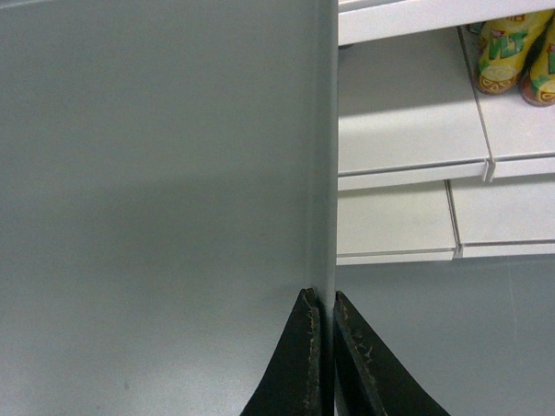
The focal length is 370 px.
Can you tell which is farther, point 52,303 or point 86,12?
point 86,12

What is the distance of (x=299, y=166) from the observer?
120mm

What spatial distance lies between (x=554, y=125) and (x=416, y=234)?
32.7 centimetres

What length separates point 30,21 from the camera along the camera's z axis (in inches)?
6.75

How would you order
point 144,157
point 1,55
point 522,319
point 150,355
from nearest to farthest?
point 150,355, point 144,157, point 1,55, point 522,319

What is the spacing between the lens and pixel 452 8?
0.304m

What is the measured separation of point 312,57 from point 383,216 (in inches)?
29.15

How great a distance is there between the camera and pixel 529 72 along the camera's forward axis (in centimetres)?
56.4

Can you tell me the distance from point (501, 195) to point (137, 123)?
83.1cm

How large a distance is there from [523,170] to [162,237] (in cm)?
62.0

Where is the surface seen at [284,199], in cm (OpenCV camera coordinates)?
(0.2, -0.3, 11.7)

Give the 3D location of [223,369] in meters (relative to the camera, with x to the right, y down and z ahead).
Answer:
(-0.016, 0.047, 0.105)

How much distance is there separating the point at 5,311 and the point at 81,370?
37 millimetres

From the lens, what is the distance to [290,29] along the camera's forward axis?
0.454 feet

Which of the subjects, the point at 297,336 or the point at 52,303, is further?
the point at 52,303

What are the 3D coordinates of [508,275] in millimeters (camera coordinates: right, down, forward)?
(567, 166, 888)

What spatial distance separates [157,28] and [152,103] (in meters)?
0.035

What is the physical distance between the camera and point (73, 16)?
0.547ft

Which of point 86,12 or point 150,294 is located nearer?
point 150,294

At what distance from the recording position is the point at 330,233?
0.101 m

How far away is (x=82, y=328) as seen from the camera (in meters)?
0.119

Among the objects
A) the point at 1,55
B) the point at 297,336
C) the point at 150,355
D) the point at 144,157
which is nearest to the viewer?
the point at 297,336

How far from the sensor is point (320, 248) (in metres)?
0.101
